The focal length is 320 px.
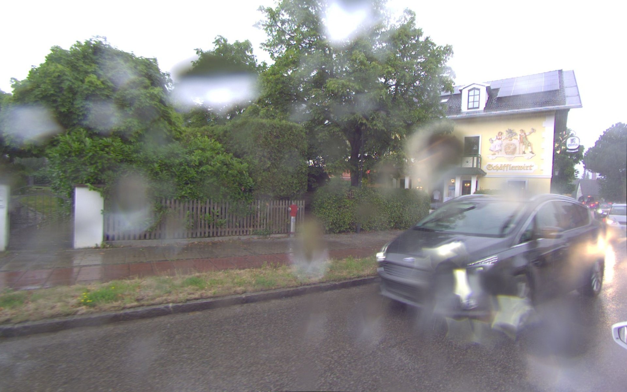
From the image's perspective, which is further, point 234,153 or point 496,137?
point 496,137

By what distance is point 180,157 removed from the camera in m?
7.98

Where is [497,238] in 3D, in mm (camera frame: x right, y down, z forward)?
(2449, 520, 4325)

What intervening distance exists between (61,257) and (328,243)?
594 cm

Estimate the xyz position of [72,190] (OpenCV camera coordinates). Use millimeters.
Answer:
(-5136, -167, 6792)

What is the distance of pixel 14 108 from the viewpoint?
6.61 m

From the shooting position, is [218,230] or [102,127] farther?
[218,230]

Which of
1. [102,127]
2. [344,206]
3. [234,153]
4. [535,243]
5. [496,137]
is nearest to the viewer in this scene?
[535,243]

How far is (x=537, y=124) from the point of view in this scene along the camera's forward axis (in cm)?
2027

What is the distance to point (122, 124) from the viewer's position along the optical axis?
7.06 m

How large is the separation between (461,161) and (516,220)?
53.2ft

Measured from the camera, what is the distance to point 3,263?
614 cm

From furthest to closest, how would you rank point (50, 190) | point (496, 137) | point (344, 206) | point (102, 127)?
1. point (496, 137)
2. point (344, 206)
3. point (50, 190)
4. point (102, 127)

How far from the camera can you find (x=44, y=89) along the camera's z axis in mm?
6546

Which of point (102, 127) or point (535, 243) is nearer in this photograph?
point (535, 243)

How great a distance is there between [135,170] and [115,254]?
1869 millimetres

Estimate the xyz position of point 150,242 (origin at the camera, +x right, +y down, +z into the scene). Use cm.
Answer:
(-396, 103, 769)

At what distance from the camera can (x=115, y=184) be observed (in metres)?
7.20

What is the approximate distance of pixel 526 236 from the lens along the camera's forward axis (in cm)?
425

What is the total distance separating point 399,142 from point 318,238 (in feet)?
13.4

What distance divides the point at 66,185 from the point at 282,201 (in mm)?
5362

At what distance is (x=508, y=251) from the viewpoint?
4055 millimetres

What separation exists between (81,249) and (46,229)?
2.05m
